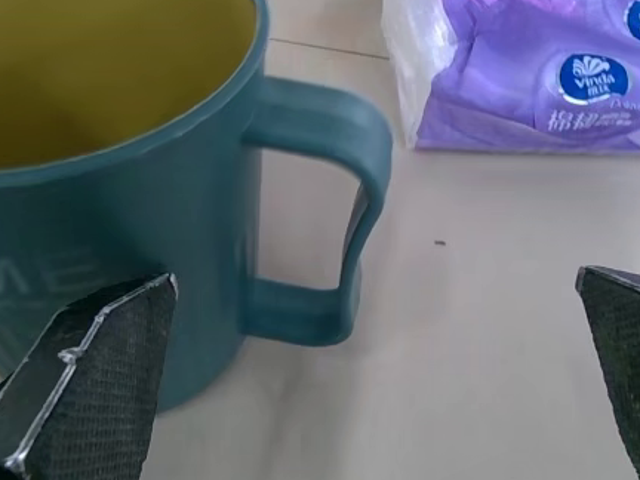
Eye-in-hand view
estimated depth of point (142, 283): 9.2 centimetres.
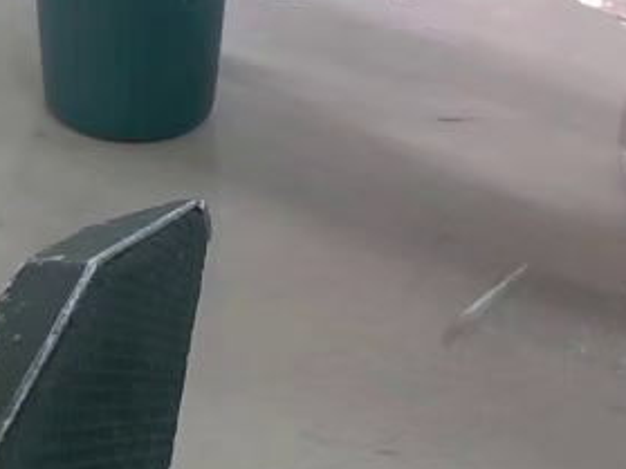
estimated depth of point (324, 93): 44.0 centimetres.
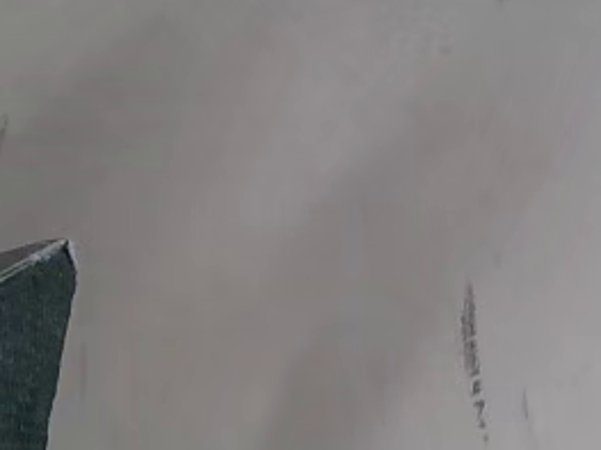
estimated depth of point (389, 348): 15.8 centimetres.
